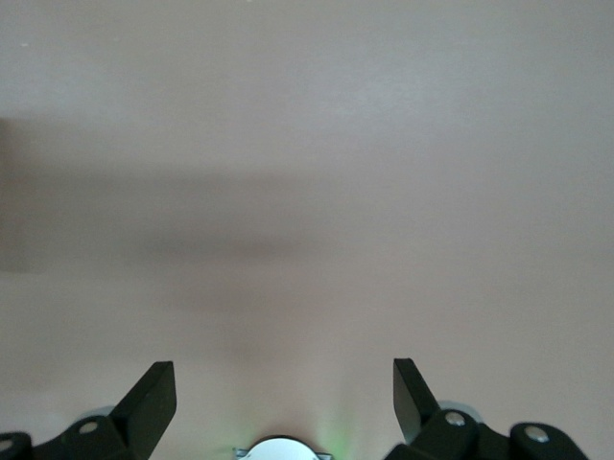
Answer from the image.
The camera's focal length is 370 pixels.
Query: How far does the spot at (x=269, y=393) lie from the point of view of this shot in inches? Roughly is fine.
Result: Approx. 26 inches.
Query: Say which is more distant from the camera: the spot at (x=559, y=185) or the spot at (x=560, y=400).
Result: The spot at (x=560, y=400).
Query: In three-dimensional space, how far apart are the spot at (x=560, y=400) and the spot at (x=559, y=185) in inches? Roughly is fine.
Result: Approx. 15 inches.
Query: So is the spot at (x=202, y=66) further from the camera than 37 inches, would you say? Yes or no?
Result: No.
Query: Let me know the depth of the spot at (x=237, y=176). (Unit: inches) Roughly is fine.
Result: Approx. 22 inches.
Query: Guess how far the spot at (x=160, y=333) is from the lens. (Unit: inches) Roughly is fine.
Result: Approx. 25 inches.
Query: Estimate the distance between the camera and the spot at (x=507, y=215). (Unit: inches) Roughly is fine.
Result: Approx. 22 inches.
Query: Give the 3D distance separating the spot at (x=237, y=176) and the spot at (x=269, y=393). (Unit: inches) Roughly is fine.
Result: Approx. 15 inches.
